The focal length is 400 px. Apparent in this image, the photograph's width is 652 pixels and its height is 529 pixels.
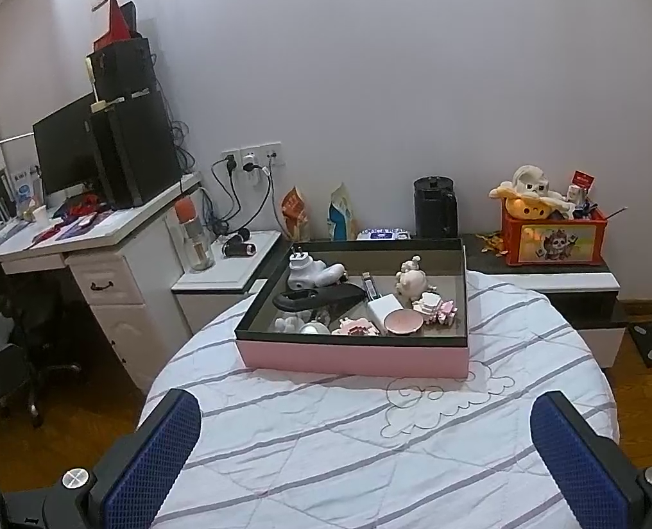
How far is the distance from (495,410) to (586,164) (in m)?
1.177

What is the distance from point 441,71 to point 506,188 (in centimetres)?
44.0

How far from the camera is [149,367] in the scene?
54.51 inches

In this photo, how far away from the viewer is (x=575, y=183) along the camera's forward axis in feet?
3.737

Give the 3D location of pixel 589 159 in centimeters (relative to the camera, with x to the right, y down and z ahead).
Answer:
(90.7, -38.1, 112.6)

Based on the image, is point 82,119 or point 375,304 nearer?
point 375,304

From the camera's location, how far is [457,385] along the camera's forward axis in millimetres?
412

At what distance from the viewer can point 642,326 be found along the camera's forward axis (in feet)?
4.089

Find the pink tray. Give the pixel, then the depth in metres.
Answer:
[351,360], 0.448 metres

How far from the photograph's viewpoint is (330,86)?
49.26 inches

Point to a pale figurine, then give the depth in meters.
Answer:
(412,279), 0.537 meters

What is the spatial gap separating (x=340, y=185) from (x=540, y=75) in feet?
2.588

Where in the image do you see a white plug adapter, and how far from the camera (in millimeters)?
[300,270], 617 millimeters

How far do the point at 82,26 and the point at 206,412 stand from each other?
1.792m

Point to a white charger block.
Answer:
(385,306)

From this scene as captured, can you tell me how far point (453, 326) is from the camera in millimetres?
496

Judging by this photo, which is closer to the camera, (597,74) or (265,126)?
(597,74)

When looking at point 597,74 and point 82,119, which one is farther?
point 82,119

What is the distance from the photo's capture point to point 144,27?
1.257 m

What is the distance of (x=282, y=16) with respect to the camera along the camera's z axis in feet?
3.791

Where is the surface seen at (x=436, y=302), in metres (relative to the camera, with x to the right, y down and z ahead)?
(0.143, 0.050, 0.502)
